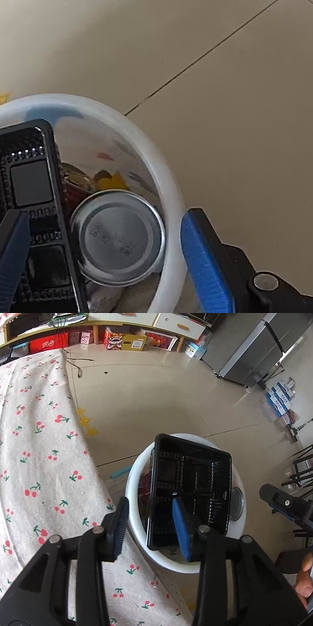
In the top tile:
the can at x=119, y=238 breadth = 47 mm
the can at x=119, y=238 z-depth = 173 mm
estimated 3D distance, the can at x=119, y=238 to the white bin at x=160, y=161 = 47 mm
depth of the white bin at x=160, y=161 = 184 mm
